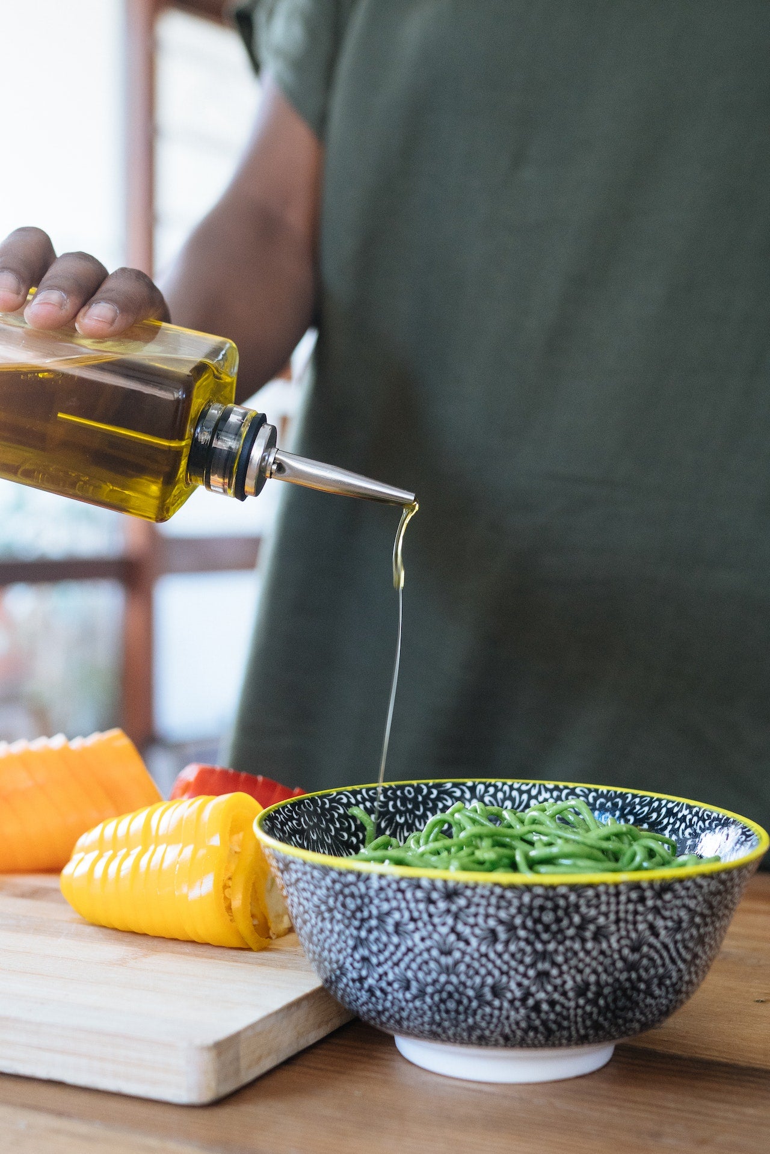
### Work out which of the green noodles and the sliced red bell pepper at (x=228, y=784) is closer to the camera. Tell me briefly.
The closer one is the green noodles.

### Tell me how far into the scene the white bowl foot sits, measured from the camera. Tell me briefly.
The depth is 432 mm.

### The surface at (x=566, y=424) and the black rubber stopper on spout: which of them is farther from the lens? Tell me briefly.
The more distant is the surface at (x=566, y=424).

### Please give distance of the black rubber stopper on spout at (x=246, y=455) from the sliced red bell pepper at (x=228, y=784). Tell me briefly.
Roughly 135 mm in a straight line.

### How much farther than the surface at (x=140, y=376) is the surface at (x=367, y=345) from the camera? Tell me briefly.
Something like 255 mm.

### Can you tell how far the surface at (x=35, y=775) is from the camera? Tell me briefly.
Roughly 609 mm.

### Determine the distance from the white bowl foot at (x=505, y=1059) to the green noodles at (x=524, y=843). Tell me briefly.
Somewhere around 63 mm.

